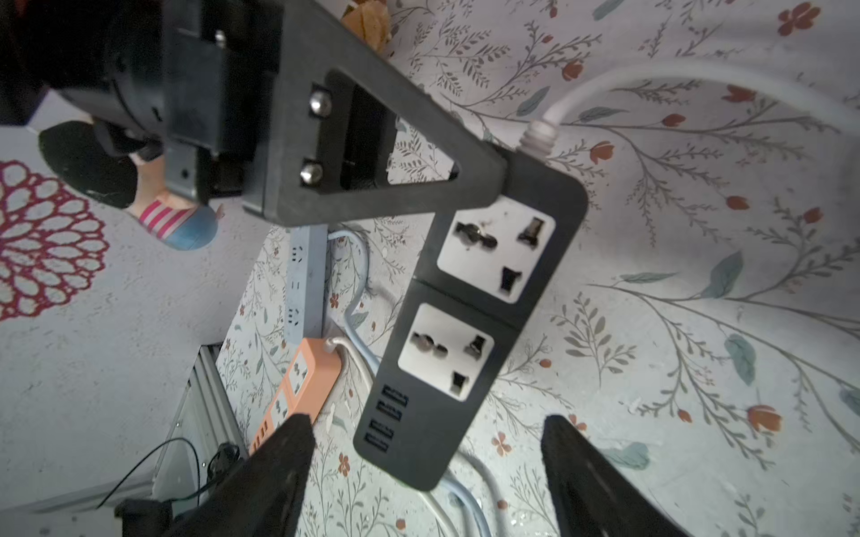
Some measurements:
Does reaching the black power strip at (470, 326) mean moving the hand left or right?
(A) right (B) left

(A) right

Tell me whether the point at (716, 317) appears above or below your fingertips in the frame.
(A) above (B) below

(A) above

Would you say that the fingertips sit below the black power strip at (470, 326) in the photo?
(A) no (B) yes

(B) yes

